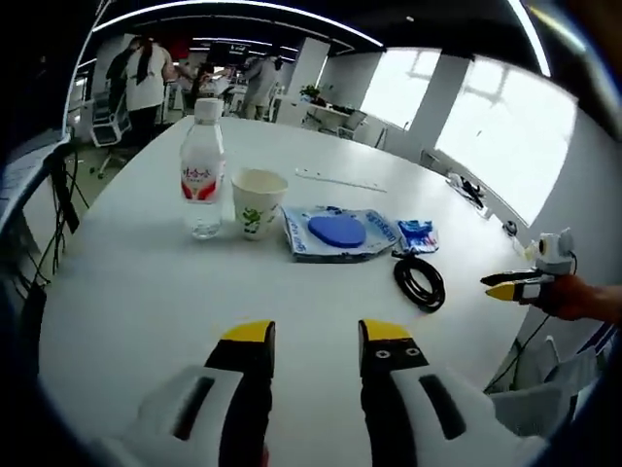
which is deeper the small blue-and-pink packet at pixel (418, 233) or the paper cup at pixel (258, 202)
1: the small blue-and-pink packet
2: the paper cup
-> 1: the small blue-and-pink packet
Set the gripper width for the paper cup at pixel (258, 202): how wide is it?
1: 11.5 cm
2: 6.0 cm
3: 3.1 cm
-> 2: 6.0 cm
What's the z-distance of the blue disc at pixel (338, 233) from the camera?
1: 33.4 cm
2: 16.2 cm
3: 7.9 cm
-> 1: 33.4 cm
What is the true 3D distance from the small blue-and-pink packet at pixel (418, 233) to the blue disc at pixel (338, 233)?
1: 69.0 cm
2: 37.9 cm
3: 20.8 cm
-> 3: 20.8 cm
